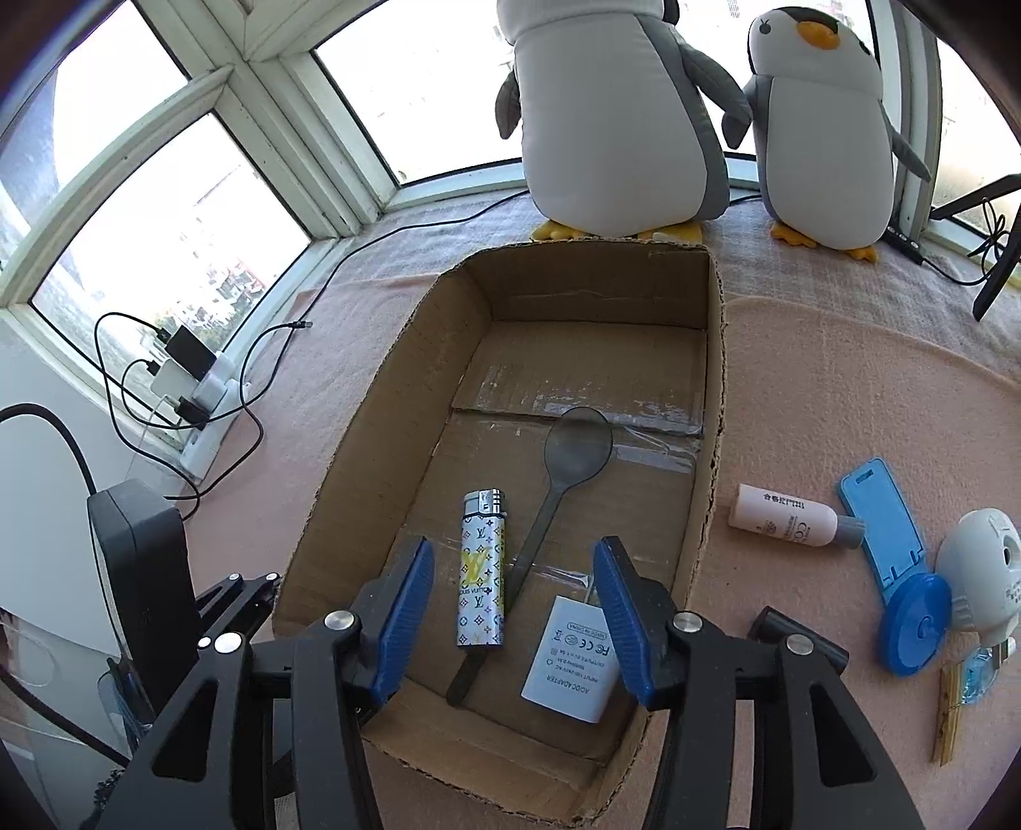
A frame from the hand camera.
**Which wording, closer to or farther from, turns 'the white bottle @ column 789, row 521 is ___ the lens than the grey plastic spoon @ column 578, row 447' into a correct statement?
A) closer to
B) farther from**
A

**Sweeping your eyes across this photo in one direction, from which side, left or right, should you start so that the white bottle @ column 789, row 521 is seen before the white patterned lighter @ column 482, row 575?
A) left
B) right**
B

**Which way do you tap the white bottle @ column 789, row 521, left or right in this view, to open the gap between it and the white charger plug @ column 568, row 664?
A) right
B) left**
A

